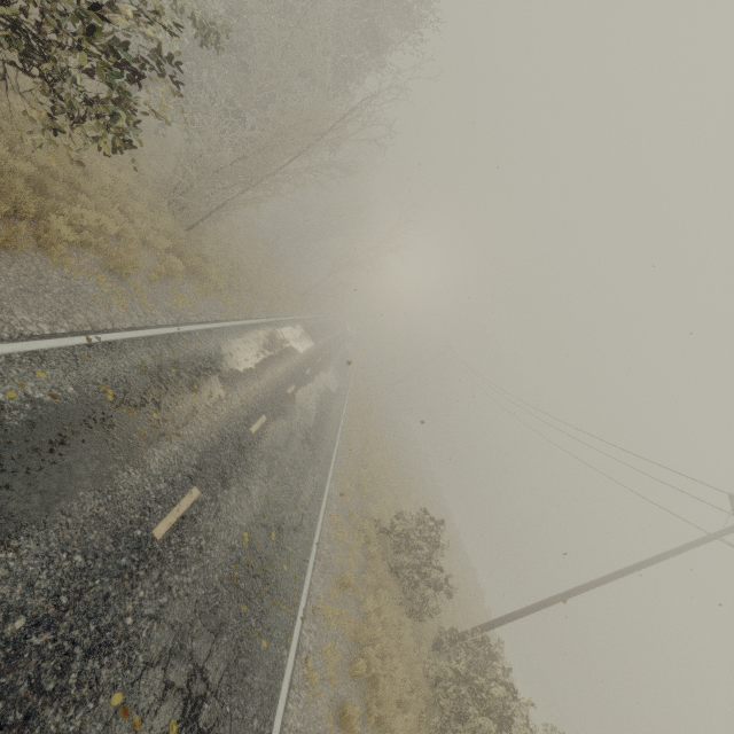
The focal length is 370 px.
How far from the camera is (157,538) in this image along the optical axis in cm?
582

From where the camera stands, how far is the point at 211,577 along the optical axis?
634 cm

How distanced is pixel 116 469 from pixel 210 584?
97.7 inches

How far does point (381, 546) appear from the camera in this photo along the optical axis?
1499cm

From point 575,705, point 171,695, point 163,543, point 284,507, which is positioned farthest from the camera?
point 575,705

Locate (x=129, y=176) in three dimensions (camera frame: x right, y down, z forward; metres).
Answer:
(-8.83, -7.09, 13.62)

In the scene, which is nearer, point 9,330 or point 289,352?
point 9,330

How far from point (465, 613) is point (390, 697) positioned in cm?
1436

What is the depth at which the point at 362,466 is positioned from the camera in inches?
826

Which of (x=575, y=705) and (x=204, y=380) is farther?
(x=575, y=705)

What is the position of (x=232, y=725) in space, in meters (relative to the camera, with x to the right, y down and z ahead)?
(-1.91, 5.09, 5.21)

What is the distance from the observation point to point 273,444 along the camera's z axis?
1155 cm

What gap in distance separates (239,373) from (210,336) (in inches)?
60.2

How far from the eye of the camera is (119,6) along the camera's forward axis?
4844mm

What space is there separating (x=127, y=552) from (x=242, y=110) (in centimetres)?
1770

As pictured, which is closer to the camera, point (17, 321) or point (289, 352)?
point (17, 321)

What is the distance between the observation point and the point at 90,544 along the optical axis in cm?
486

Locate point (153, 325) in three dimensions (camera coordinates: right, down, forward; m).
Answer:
(-5.72, -1.12, 9.82)

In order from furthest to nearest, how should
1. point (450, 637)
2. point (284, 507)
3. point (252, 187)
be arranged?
point (252, 187) > point (450, 637) > point (284, 507)

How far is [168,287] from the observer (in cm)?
1206
